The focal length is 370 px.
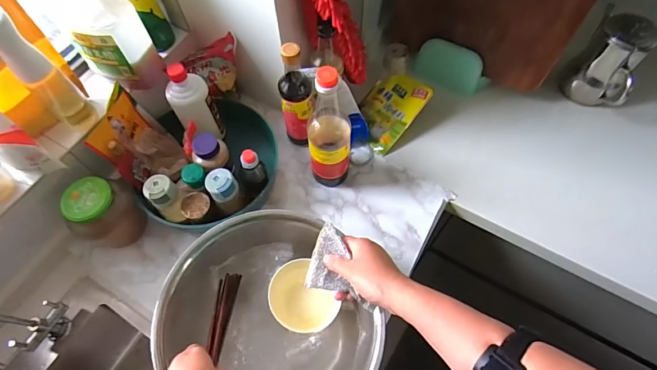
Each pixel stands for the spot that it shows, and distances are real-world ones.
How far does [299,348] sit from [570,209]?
29.89 inches

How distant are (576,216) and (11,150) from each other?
1.152 metres

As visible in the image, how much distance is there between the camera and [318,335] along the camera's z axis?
589 mm

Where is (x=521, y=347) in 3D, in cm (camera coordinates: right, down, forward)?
(17.8, 15.1, 35.1)

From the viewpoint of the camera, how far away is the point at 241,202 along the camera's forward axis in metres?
0.681

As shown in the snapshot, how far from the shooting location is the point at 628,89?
0.753 m

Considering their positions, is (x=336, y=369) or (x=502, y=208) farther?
(x=502, y=208)

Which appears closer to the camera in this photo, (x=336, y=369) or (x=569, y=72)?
(x=336, y=369)

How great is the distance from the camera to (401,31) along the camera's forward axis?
2.882ft

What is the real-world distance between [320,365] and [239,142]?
46.1 centimetres

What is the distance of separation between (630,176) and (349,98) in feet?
2.112

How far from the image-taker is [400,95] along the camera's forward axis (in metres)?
0.810

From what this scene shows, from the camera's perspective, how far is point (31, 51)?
0.527 m

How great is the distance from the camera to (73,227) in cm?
62.3

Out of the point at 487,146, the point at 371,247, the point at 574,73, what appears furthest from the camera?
the point at 487,146

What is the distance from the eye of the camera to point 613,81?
802 mm

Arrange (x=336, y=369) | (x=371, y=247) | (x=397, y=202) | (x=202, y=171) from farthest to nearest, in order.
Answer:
(x=397, y=202) > (x=202, y=171) > (x=336, y=369) > (x=371, y=247)

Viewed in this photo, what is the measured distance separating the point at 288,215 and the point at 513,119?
693mm

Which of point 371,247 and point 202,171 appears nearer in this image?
point 371,247

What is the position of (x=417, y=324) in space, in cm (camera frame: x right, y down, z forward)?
(9.6, 15.2, 41.0)

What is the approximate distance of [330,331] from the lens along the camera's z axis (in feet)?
2.008

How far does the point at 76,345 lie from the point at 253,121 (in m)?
0.547

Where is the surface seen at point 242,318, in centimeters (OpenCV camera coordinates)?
(-14.6, 22.6, 62.3)
